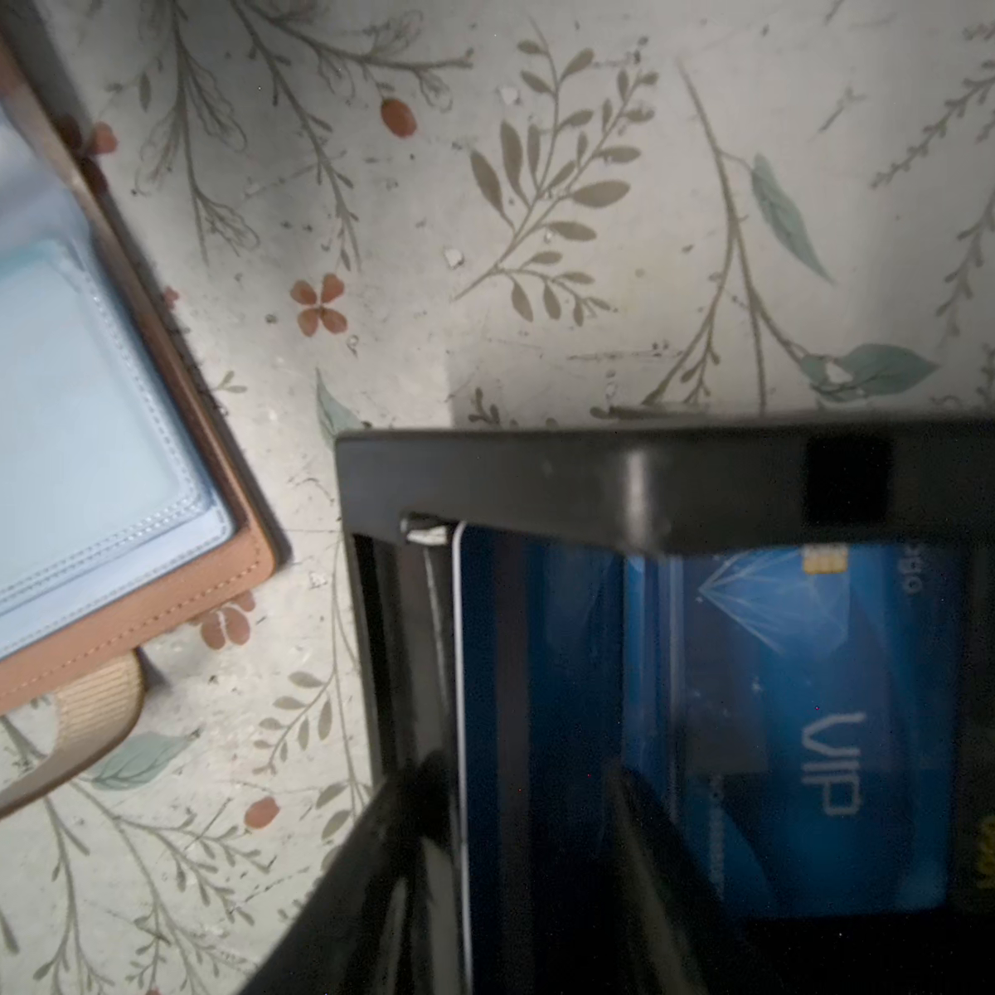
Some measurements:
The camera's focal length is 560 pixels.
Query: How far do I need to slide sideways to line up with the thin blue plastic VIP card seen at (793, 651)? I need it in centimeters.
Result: 5 right
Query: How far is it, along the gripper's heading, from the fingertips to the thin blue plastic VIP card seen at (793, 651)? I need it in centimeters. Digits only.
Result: 2
